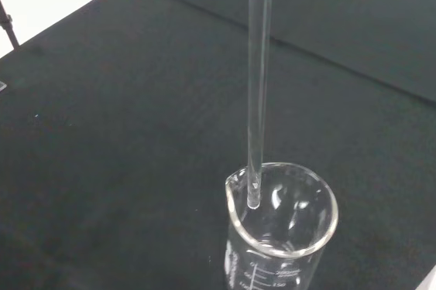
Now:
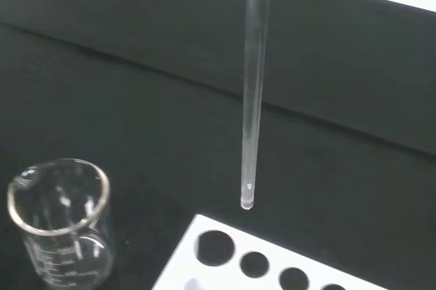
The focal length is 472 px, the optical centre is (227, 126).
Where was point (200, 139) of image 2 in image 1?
[390, 154]
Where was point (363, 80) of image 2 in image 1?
out of view
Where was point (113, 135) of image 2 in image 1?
[292, 137]
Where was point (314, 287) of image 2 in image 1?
out of view
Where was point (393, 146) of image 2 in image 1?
out of view
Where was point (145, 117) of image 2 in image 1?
[325, 121]
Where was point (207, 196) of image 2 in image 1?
[406, 224]
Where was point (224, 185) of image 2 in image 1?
[425, 213]
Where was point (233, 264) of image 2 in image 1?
out of view
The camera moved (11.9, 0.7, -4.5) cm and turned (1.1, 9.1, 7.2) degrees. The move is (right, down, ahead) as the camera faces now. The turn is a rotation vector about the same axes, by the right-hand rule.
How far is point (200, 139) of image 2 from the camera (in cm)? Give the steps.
Match in image 1: (390, 154)
Lens distortion: small
With the camera's turn undone = (390, 154) rotated by (-1.1, -9.1, -7.2) degrees = (313, 147)
Disparity in x = 313 - 200 = 113 px
Pixels from centre = 313 - 227 = 86 px
Depth = (focal length * move right - pixels from centre * move ahead) / disparity = (472 * 11.9 - 86 * (-4.5)) / 113 = (5616.8 - (-387)) / 113 = 6003.8 / 113 = 53.1 cm
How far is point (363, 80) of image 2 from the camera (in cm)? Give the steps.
Match in image 1: out of view, so can't triangulate
Depth by eye: about 63.7 cm
